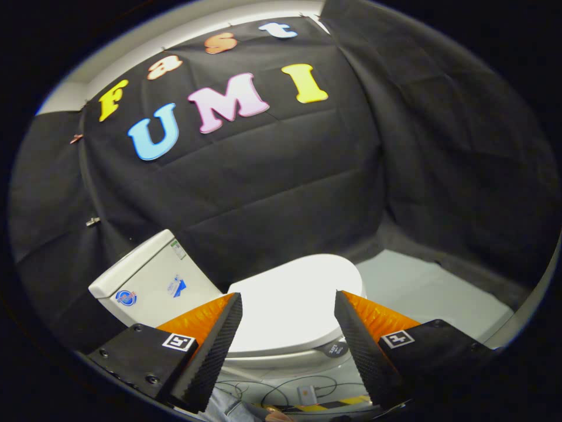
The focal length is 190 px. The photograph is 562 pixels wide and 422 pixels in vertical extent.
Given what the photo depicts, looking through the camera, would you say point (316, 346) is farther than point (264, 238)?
No

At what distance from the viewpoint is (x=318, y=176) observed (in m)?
0.828

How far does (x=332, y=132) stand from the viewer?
0.786 meters

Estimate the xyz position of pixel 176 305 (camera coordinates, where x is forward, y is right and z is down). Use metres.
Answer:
(0.338, -0.241, 0.241)

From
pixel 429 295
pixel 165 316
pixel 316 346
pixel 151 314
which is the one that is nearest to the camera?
pixel 316 346

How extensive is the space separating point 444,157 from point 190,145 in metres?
1.104

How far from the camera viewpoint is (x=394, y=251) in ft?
2.331

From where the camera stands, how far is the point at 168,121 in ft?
2.517

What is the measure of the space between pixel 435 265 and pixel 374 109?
82.0 centimetres

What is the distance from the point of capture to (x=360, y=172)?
2.752 ft

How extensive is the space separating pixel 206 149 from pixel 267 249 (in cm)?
60.9

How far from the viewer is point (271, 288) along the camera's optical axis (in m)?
0.396

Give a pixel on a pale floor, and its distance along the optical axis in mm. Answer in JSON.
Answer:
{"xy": [424, 293], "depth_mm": 394}

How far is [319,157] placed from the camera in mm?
810

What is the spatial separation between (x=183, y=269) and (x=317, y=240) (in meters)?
0.632

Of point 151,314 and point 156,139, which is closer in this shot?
point 151,314

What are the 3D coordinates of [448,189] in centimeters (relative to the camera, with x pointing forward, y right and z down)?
(55.6, 67.9, -11.1)

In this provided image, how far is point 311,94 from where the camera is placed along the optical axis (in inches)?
29.33
